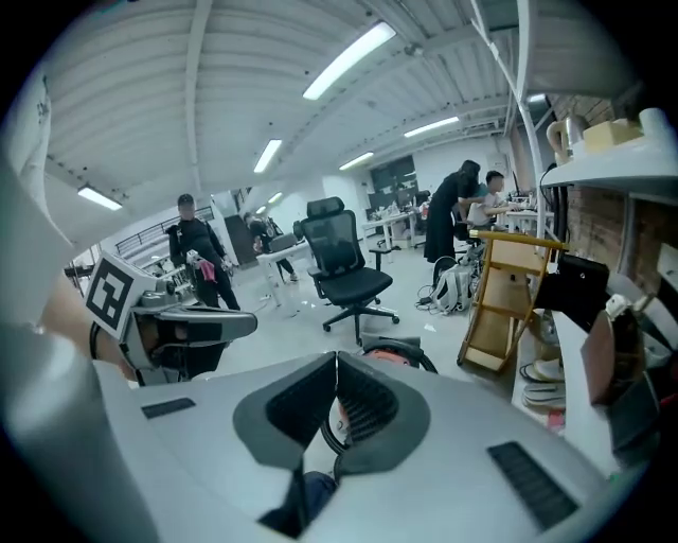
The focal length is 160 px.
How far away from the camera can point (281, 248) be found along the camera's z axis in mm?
1789

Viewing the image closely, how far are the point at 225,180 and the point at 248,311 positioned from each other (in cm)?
352.2

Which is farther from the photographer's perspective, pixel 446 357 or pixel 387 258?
pixel 387 258

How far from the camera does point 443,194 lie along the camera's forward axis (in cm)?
153.8

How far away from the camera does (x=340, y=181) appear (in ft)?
14.74

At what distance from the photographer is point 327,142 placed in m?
3.13

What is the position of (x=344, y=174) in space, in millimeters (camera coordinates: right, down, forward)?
(215, -3127, 4535)

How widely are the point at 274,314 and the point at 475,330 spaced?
203.4 cm

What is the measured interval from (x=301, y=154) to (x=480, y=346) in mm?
4565

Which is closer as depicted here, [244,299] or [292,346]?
[292,346]

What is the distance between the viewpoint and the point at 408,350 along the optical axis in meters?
0.53

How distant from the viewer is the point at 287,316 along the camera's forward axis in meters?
1.85

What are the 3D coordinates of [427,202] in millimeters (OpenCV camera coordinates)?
(1801, -1460, 2827)

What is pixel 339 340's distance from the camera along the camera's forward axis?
1.29m

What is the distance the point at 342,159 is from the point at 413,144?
7.053ft

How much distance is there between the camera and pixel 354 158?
12.773 feet

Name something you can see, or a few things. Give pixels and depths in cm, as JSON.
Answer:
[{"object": "vacuum", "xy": [400, 356], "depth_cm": 53.4}]

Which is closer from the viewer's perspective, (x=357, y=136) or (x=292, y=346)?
(x=292, y=346)
